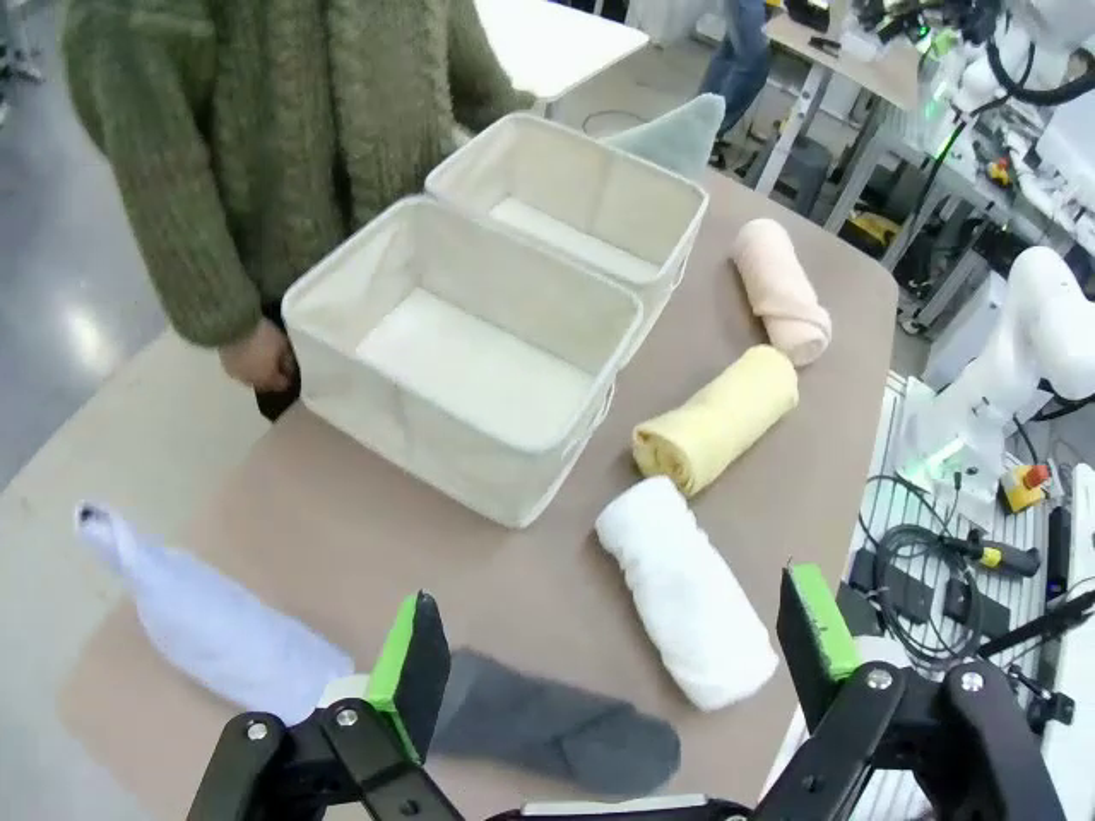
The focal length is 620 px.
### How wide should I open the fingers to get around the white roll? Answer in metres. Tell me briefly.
It's about 0.091 m across.

